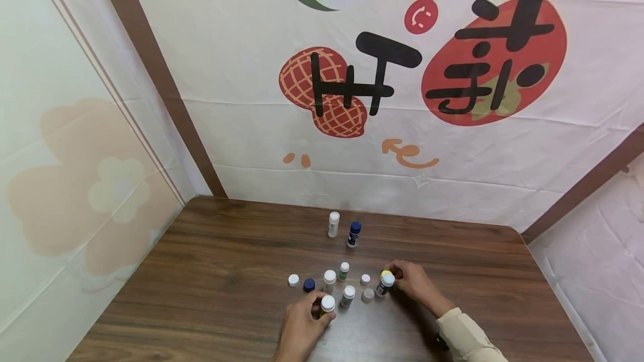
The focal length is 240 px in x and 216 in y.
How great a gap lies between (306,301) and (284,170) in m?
0.347

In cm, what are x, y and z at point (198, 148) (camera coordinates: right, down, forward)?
(-33.5, -8.7, 60.0)

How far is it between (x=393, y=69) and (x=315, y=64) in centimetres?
14.3

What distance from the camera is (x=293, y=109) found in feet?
1.648

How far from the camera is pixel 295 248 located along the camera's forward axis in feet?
2.102

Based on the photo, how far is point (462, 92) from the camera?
0.466 m

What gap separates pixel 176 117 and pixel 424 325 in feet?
2.414

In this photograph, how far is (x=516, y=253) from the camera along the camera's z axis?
0.659 m

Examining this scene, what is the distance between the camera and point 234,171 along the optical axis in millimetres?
650

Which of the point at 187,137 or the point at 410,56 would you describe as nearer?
the point at 410,56

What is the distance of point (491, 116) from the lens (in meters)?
0.502

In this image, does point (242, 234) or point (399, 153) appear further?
point (242, 234)

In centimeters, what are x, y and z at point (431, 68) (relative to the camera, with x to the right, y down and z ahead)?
(17.8, -22.5, 43.9)

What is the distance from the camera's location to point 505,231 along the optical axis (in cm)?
72.9

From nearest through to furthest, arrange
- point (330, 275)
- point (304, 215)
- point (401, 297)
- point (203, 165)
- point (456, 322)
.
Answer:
point (456, 322) → point (330, 275) → point (401, 297) → point (203, 165) → point (304, 215)

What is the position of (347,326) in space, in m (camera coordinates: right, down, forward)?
(0.028, 0.343, 0.507)

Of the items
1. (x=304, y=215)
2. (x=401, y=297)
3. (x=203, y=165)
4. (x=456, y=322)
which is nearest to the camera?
(x=456, y=322)

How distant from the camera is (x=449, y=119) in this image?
510 millimetres

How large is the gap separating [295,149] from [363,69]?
9.76 inches

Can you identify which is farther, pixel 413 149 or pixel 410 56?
pixel 413 149

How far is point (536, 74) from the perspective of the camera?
437 mm

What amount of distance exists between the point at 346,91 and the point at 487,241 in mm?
612

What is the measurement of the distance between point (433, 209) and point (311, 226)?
0.367 metres
